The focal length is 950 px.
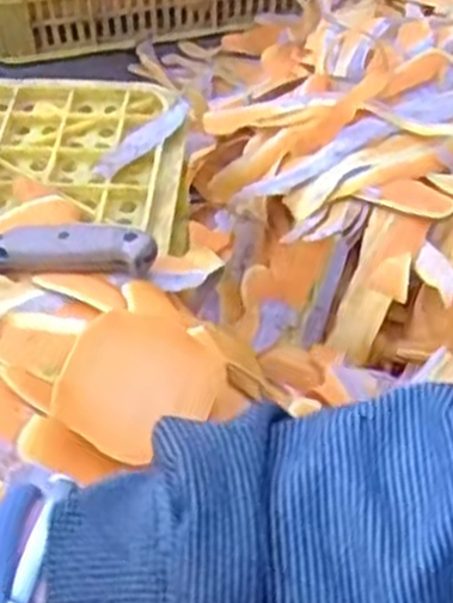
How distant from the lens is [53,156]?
68.1cm

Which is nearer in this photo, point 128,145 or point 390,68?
point 128,145

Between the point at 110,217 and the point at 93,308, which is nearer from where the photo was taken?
the point at 93,308

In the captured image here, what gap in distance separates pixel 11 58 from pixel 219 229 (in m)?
0.558

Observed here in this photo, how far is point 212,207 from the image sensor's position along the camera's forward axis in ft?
2.876

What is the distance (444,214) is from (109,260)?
30.7cm

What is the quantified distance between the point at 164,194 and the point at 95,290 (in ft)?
0.378

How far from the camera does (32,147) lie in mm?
693

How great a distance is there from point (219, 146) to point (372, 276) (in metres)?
0.256

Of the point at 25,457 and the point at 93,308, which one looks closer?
the point at 25,457

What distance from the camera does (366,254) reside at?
717 millimetres

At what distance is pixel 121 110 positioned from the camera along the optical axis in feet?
2.349

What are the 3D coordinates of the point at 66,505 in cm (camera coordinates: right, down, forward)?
(-4.6, 5.9, 28.0)

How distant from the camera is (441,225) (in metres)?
0.746

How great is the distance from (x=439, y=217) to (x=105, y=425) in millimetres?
382

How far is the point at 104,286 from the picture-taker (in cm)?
56.2

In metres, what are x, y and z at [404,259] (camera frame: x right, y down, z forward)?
(0.133, -0.032, 0.713)

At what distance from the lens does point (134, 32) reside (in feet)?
4.225

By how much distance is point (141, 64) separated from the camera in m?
1.229

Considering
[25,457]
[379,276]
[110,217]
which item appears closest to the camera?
[25,457]

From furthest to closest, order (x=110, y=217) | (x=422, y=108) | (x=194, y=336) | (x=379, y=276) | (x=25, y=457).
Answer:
(x=422, y=108) → (x=379, y=276) → (x=110, y=217) → (x=194, y=336) → (x=25, y=457)

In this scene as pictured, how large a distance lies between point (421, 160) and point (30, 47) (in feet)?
2.261

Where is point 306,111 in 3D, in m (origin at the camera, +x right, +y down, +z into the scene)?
(0.070, -0.166, 0.826)
